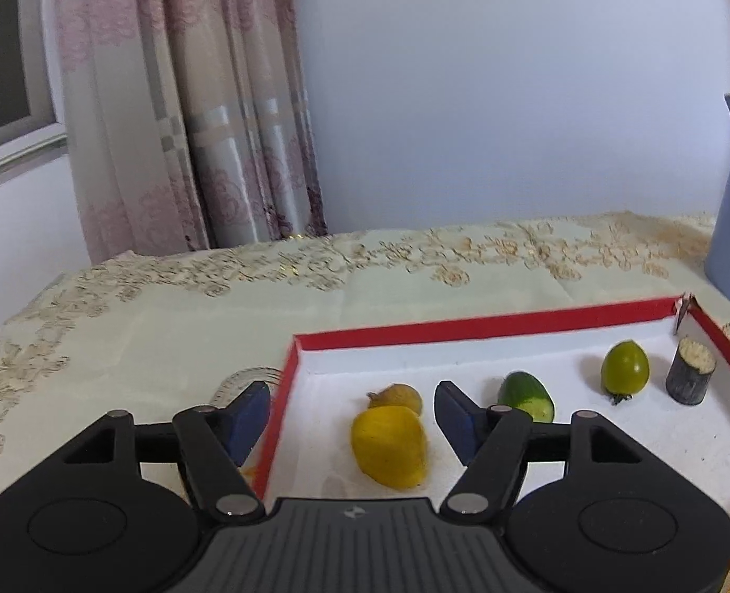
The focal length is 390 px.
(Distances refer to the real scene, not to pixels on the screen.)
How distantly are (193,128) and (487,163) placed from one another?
0.739 metres

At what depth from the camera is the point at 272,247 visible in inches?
19.12

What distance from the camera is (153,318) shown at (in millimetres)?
361

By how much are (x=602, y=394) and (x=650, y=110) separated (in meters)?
0.935

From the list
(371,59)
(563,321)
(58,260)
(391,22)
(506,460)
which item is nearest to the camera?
(506,460)

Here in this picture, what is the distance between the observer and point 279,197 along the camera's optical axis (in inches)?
37.25

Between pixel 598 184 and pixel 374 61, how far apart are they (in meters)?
0.694

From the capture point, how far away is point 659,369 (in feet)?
0.746

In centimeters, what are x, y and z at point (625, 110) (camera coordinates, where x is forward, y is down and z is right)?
(75.9, -47.0, 66.9)

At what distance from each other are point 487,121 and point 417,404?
0.927 m

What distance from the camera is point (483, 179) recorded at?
39.96 inches

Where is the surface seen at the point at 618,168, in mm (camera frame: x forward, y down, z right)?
(845, -336, 674)

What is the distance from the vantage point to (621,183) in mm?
864

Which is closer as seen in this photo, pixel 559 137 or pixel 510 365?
pixel 510 365

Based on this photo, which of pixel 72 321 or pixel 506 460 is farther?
pixel 72 321

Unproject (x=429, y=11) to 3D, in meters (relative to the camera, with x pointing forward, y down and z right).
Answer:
(0.814, -0.734, 0.172)

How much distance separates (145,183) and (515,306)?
25.45 inches

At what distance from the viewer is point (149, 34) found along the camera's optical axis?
1.746 feet

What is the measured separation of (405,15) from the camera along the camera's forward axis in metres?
0.841

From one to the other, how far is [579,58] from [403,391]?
976 millimetres

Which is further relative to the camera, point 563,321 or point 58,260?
point 58,260

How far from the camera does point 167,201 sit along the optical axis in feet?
2.154

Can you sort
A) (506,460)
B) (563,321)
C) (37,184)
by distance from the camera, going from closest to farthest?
(506,460), (563,321), (37,184)
